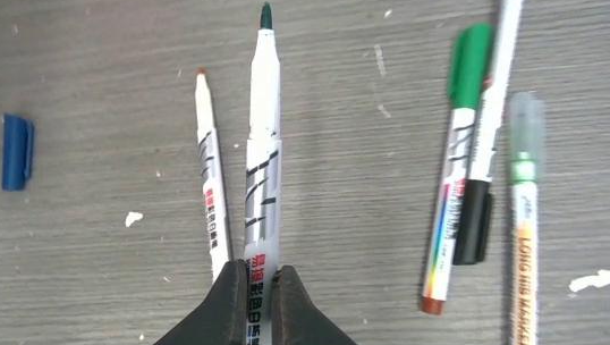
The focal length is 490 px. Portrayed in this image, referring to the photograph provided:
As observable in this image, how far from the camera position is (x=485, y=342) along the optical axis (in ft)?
0.771

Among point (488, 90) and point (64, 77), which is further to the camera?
point (64, 77)

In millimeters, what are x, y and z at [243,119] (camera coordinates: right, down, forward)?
(-33, -27, 258)

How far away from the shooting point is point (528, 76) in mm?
252

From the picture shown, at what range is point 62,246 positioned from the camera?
0.254 metres

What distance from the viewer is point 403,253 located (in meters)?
0.243

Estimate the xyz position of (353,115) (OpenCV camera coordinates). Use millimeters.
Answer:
(24, -29, 255)

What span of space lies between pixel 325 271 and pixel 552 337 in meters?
0.111

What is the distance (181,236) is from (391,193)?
11.0cm

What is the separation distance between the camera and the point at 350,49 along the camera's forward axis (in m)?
0.260

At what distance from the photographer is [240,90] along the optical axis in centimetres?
26.0

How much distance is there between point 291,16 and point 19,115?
0.526ft

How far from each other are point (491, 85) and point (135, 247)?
19.6 cm

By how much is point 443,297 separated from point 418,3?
147 mm

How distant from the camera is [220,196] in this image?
245mm

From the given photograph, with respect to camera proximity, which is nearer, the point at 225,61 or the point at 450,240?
the point at 450,240

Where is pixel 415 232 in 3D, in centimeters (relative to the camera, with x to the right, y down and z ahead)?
(5.4, 3.0, 24.5)

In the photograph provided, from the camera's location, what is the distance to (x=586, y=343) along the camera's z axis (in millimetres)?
232

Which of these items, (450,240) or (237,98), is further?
(237,98)

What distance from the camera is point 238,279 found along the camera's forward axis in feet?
0.395

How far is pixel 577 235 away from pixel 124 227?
0.742 ft
